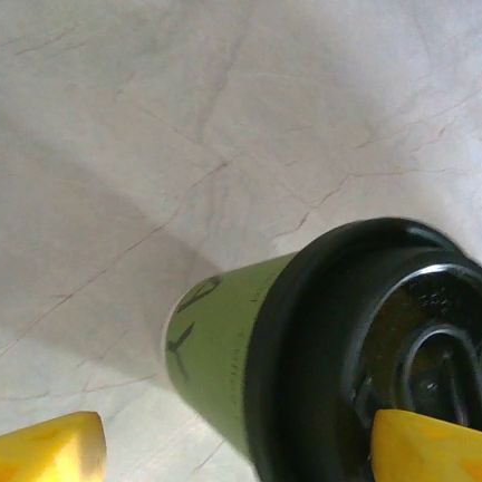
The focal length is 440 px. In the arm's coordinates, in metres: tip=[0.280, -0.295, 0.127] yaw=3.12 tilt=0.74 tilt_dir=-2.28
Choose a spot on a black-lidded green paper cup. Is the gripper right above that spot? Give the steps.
Black-lidded green paper cup: at (290, 346)
Going straight down, the gripper lands at: (236, 434)
Offset right in the picture ~ 0.012 m
Offset up in the picture ~ 0.019 m
Picture right, in the arm's axes = (cos(yaw), sin(yaw)) = (cos(3.12), sin(3.12)) = (-1.000, 0.022)
Picture up, in the arm's axes = (-sin(yaw), cos(yaw)) = (-0.022, -1.000)
Move = offset right * picture right + offset up * picture up = 0.012 * (-1.000, 0.022) + 0.019 * (-0.022, -1.000) = (-0.012, -0.019) m
Goal = tip + move = (0.280, -0.295) + (-0.012, -0.019) = (0.268, -0.314) m
Length of the move = sqrt((-0.012)**2 + (-0.019)**2) = 0.022 m
Lined up (within 0.02 m)? 0.022 >= 0.02, so no
